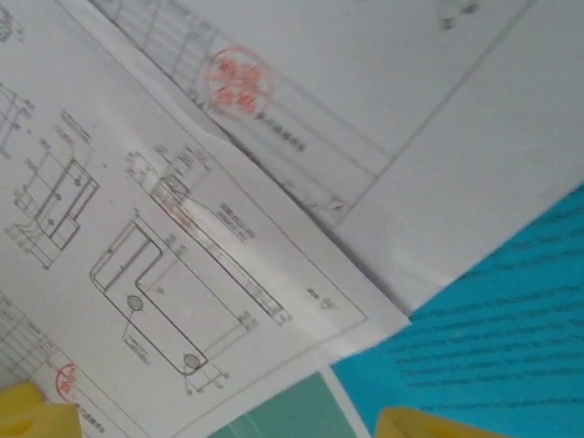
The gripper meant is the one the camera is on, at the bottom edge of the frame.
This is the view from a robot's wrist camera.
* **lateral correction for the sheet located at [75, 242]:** Left.
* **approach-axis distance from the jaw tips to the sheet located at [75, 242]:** 145 millimeters.
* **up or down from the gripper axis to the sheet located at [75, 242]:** Down.
